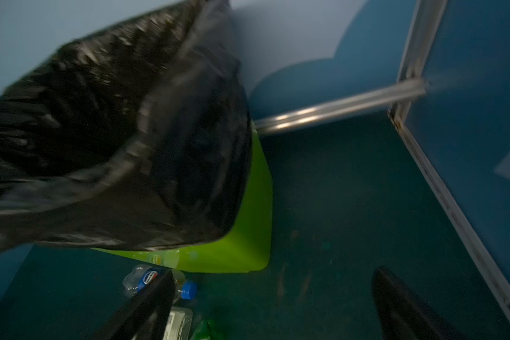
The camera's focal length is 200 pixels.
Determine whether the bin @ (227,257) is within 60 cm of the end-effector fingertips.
Yes.
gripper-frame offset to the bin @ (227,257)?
5.7 cm left / 17.7 cm down / 16.1 cm forward.
